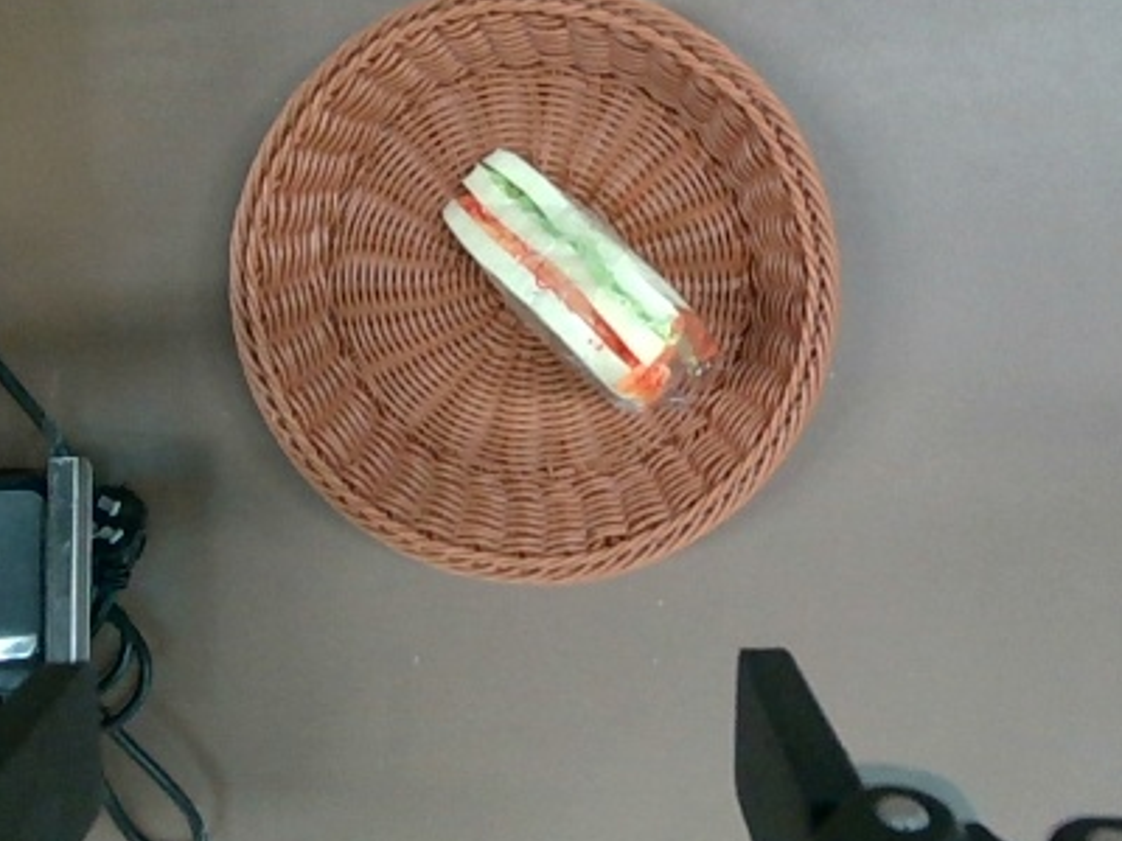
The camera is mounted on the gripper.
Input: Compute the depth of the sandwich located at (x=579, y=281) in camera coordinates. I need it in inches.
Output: 18.6 in
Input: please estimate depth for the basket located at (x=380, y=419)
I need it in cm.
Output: 57.6 cm
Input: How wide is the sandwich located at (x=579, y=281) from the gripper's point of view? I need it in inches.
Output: 2.0 in
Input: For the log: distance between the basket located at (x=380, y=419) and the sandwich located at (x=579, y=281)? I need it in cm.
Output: 16.5 cm
